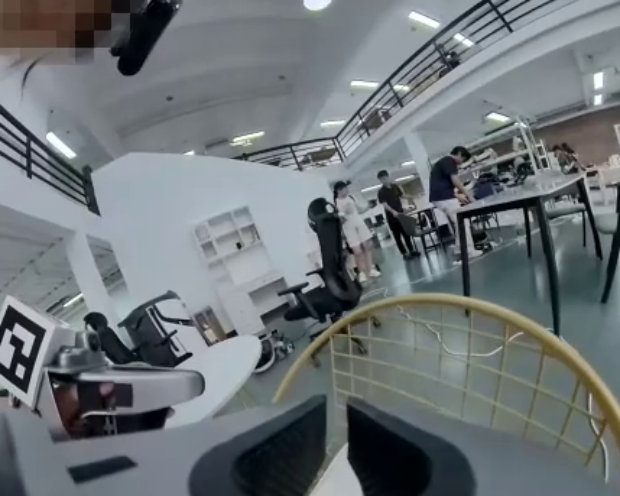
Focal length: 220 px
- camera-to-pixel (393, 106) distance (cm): 406
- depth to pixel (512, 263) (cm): 155
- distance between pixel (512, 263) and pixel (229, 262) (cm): 349
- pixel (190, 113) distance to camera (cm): 476
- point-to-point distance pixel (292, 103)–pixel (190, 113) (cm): 261
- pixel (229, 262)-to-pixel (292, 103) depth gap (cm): 252
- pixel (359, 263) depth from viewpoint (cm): 312
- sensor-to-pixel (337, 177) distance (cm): 549
